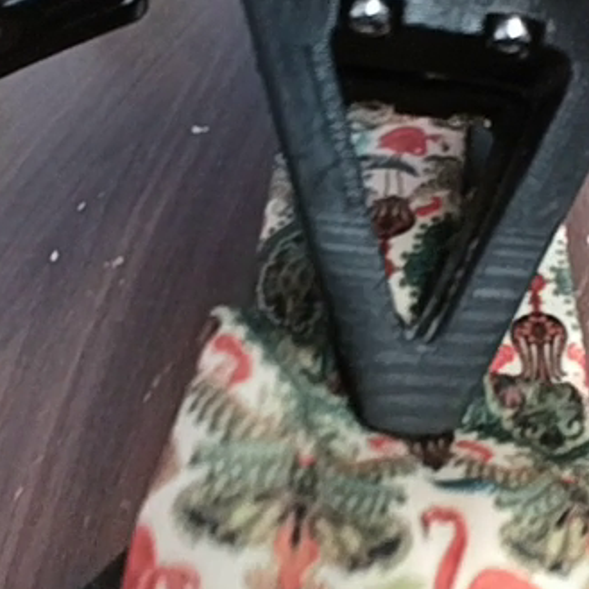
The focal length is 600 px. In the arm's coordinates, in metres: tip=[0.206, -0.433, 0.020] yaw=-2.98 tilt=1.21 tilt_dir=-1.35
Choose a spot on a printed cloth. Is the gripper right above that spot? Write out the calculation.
Printed cloth: pixel (375, 530)
Going straight down, the gripper lands at: (377, 556)
Error right in the image ≈ 0.005 m
Error up in the image ≈ -0.007 m (measured in the arm's xy plane; from this camera angle, the point appears above the landing spot)
Image right, in the arm's axes = (cos(yaw), sin(yaw)) = (cos(-2.98), sin(-2.98)) = (-0.987, -0.161)
Image up, in the arm's axes = (-sin(yaw), cos(yaw)) = (0.161, -0.987)
Move = error right × image right + error up × image up = 0.005 × (-0.987, -0.161) + (-0.007) × (0.161, -0.987) = (-0.006, 0.006) m
Goal = tip + move = (0.206, -0.433) + (-0.006, 0.006) = (0.200, -0.427) m
Length of the move = √((-0.006)² + 0.006²) = 0.008 m
Lined up (within 0.02 m)? 0.008 < 0.02, so yes
